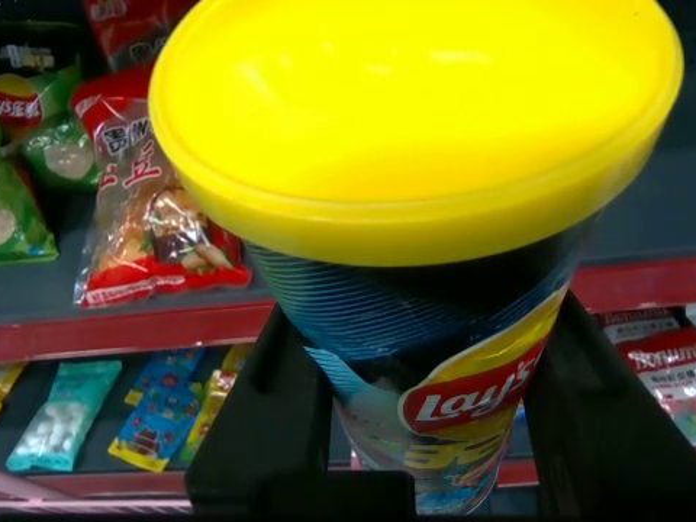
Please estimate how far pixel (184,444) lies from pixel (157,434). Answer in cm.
Close to 5.7 centimetres.
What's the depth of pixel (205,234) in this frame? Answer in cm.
43.8 centimetres from the camera.
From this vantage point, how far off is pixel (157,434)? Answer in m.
Roughly 0.813 metres from the viewpoint.
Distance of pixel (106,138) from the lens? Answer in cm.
It's about 50.7 centimetres away.
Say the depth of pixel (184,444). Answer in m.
0.791 metres, roughly.
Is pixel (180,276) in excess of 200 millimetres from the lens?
yep
